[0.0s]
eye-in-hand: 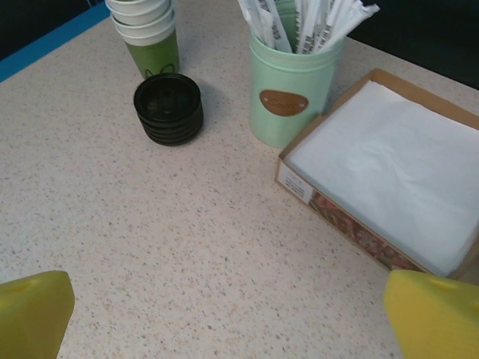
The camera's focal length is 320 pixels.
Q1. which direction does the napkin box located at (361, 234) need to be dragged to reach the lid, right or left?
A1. left

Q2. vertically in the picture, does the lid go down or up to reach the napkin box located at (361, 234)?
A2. down

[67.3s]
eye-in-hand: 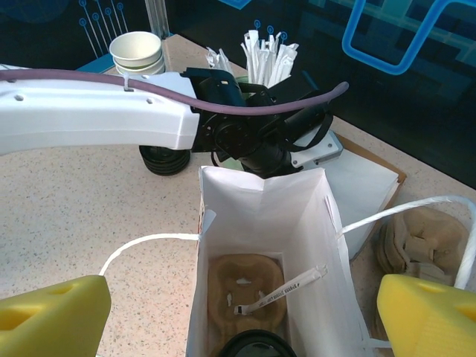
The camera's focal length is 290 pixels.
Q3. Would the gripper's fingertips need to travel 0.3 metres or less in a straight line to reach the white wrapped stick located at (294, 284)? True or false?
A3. True

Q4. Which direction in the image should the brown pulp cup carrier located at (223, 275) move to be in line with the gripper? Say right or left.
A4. right

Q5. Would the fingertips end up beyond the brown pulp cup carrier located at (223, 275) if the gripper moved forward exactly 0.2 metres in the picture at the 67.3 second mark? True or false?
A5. False

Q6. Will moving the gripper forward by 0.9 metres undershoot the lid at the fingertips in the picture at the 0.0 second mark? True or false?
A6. False

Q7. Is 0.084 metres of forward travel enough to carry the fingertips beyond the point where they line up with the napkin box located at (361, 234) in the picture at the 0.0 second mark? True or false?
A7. False

